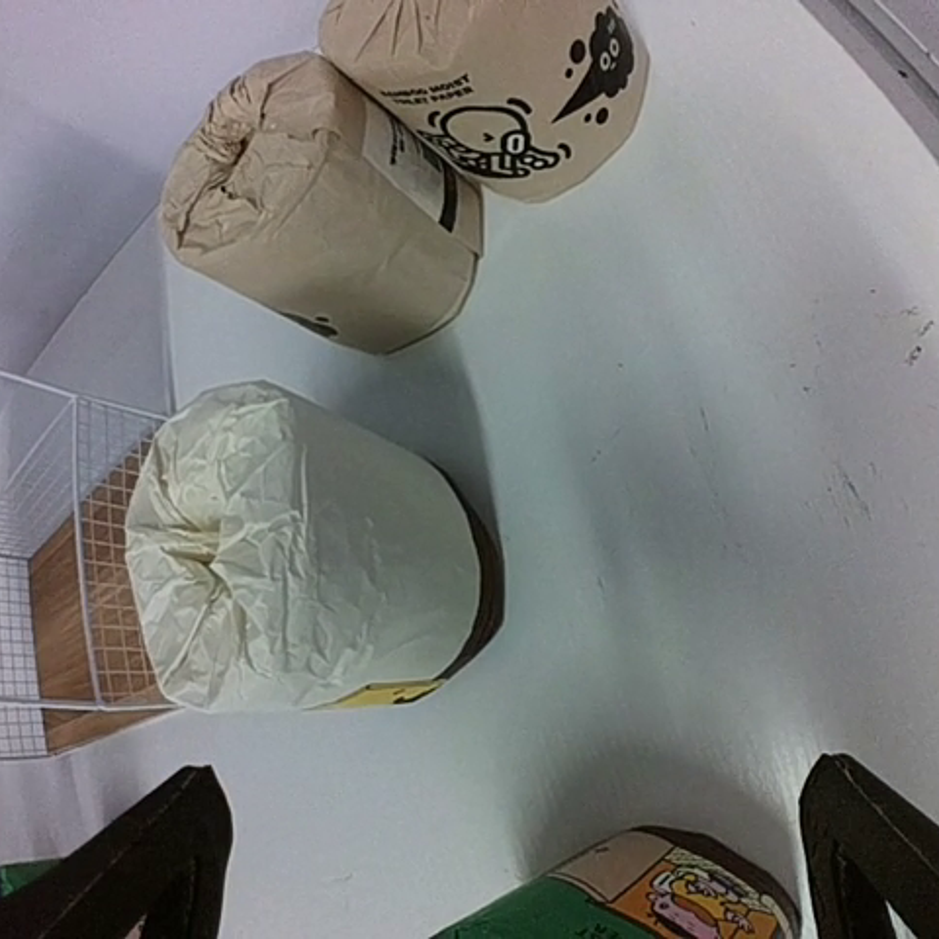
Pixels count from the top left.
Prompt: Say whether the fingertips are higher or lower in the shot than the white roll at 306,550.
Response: lower

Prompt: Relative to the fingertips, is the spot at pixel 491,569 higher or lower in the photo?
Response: higher

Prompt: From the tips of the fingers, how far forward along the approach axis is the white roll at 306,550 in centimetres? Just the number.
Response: 9.6

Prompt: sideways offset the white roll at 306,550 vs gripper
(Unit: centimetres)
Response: left: 5.8

